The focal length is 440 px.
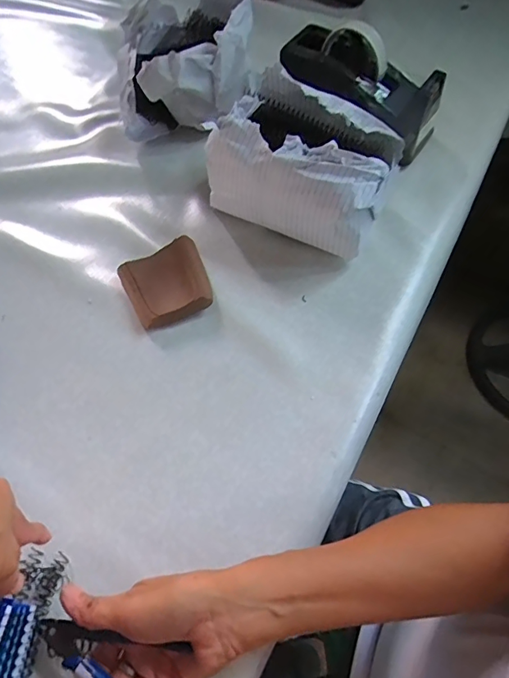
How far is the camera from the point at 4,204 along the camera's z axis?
55.5 centimetres

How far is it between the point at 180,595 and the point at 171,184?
1.496ft

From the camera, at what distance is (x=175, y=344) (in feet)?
1.479

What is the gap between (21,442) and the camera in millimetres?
406

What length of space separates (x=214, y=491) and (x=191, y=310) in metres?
0.181

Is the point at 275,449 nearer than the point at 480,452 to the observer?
Yes

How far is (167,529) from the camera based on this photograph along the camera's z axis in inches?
14.38

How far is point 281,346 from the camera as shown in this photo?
447 millimetres

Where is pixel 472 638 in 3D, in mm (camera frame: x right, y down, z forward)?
(165, 228, 331)

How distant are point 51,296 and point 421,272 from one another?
1.340 feet

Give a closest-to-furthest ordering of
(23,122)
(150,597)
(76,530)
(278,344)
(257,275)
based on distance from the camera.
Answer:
(150,597), (76,530), (278,344), (257,275), (23,122)

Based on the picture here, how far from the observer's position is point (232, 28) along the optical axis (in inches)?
20.75

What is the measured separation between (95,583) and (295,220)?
381 millimetres

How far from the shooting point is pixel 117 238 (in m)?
0.523

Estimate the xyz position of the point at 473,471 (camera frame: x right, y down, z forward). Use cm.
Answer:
(62.5, 37.9, 124.3)

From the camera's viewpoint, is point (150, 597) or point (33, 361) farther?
point (33, 361)

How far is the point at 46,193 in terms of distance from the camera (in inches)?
22.13

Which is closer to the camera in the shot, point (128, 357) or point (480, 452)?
point (128, 357)

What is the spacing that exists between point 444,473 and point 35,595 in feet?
3.932

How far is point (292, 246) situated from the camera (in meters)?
0.505

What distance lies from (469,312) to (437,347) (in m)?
0.141

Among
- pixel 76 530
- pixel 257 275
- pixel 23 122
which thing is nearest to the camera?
pixel 76 530

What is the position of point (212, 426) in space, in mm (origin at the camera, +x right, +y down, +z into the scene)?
(-40, 82, 407)
